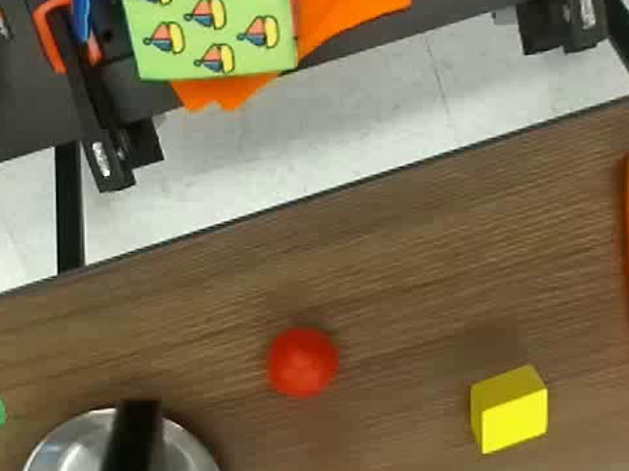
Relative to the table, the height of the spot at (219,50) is 3.6 inches.
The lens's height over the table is 22.2 inches.
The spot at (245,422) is 0.0 inches above the table.
